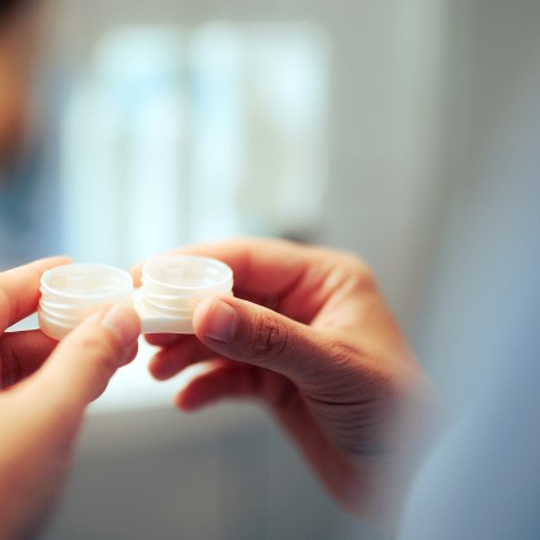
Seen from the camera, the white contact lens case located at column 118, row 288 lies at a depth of 283 mm.
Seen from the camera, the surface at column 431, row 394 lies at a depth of 319 mm.
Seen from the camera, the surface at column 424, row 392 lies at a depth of 318 mm.
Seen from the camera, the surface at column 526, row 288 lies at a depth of 230 mm.
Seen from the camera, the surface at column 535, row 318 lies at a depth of 225 mm.
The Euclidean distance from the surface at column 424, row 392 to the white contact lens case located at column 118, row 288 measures 112 mm.
